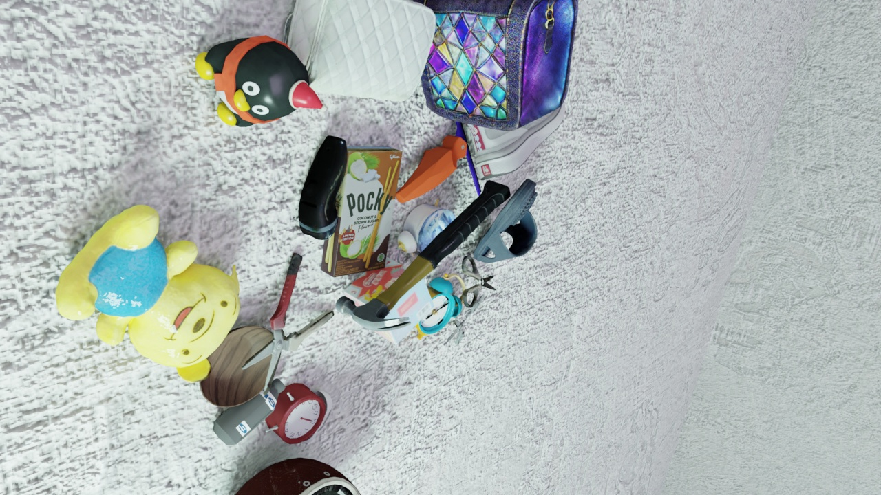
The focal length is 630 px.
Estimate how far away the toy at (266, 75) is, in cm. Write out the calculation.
Edges: (196, 57), (322, 107)
Real size parallel to the image plane ≈ 15.0 cm
Size in pixels = √((322 - 196)² + (107 - 57)²) = 136 px
Distance from the camera = focal length · real size / size in pixels = 630 · 15.0 / 136 = 69.5 cm
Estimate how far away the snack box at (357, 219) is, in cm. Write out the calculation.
Edges: (372, 148), (350, 274)
Real size parallel to the image plane ≈ 19.0 cm
Size in pixels = √((372 - 350)² + (274 - 148)²) = 128 px
Distance from the camera = focal length · real size / size in pixels = 630 · 19.0 / 128 = 93.5 cm
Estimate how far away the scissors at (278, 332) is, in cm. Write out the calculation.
Edges: (297, 253), (246, 369)
Real size parallel to the image plane ≈ 18.0 cm
Size in pixels = √((297 - 246)² + (369 - 253)²) = 127 px
Distance from the camera = focal length · real size / size in pixels = 630 · 18.0 / 127 = 89.3 cm
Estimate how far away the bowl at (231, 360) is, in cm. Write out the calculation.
Edges: (235, 328), (235, 405)
Real size parallel to the image plane ≈ 10.5 cm
Size in pixels = 405 - 328 = 77 px
Distance from the camera = focal length · real size / size in pixels = 630 · 10.5 / 77 = 85.9 cm
